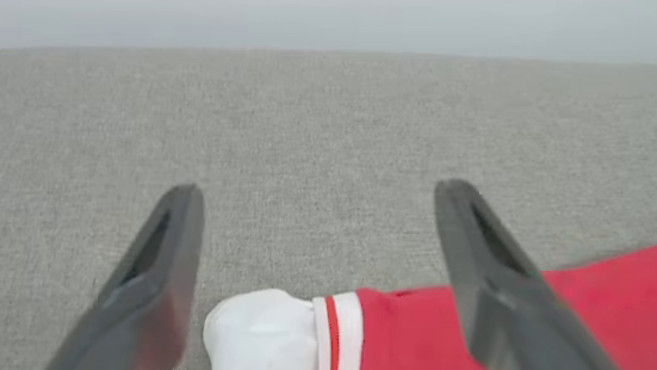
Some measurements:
The range from the camera to pixel (255, 176) is 0.323 m.
Measured from the camera, pixel (66, 105) is 0.363 m away.
The camera's distance to pixel (406, 149) comes out to 0.349 m.
The depth of pixel (651, 71) is 0.455 m.
Between pixel (311, 365) and pixel (450, 133), the nearer to the camera turns out to be pixel (311, 365).
From where the picture was taken, pixel (500, 108) is about 0.390 m away.
